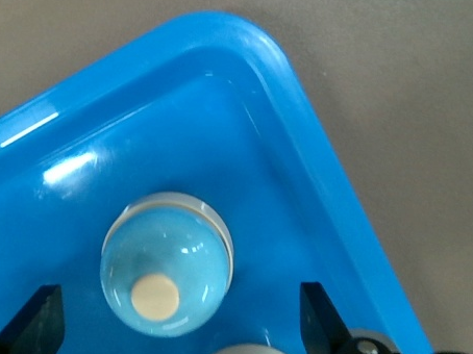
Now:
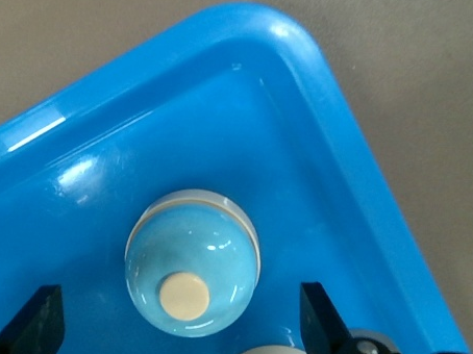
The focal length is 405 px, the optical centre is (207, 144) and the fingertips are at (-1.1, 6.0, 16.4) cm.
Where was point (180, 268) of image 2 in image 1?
[152, 270]
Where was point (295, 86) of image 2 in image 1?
[264, 94]
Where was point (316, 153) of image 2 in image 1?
[286, 159]
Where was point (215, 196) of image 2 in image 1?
[190, 199]
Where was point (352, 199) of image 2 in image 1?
[318, 204]
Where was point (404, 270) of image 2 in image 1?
[369, 272]
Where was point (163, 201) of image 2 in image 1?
[140, 203]
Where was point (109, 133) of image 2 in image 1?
[93, 134]
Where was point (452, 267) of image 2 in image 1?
[419, 267]
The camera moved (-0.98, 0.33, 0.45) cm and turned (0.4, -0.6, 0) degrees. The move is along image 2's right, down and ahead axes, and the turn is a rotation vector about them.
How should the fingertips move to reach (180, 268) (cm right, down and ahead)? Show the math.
Same point in image 1: (152, 270)
Lens distortion: small
Corrected for the turn = (152, 270) rotated by (-0.4, 0.6, 0) degrees = (156, 273)
Parallax in x = 156 - 180 = -24 px
Pixels from centre = 156 - 207 = -51 px
Depth = (focal length * move right - pixels from centre * move ahead) / parallax = (405 * (-0.98) - (-51) * 0.45) / (-24) = (-396.9 - (-22.95)) / (-24) = -373.95 / (-24) = 15.6 cm
Right of the camera = (x - centre x) * depth / focal length = (180 - 207) * 15.6 / 405 = -1.0 cm
Down from the camera = (y - centre y) * depth / focal length = (268 - 144) * 15.6 / 405 = 4.8 cm
Offset = (right, down, depth) - fingertips = (-1.0, 4.8, 15.6) - (-1.1, 6.0, 16.4) = (0.1, -1.2, -0.8) cm
Is that point where the fingertips would close? maybe
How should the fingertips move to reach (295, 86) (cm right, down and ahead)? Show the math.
Same point in image 1: (264, 94)
Lens distortion: small
Corrected for the turn = (264, 94) rotated by (-0.4, 0.6, 0) degrees = (268, 97)
Parallax in x = 268 - 295 = -27 px
Pixels from centre = 268 - 207 = 61 px
Depth = (focal length * move right - pixels from centre * move ahead) / parallax = (405 * (-0.98) - 61 * 0.45) / (-27) = (-396.9 - 27.45) / (-27) = -424.35 / (-27) = 15.7 cm
Right of the camera = (x - centre x) * depth / focal length = (295 - 207) * 15.7 / 405 = 3.4 cm
Down from the camera = (y - centre y) * depth / focal length = (86 - 144) * 15.7 / 405 = -2.2 cm
Offset = (right, down, depth) - fingertips = (3.4, -2.2, 15.7) - (-1.1, 6.0, 16.4) = (4.5, -8.2, -0.7) cm
Is that point where the fingertips would close? no
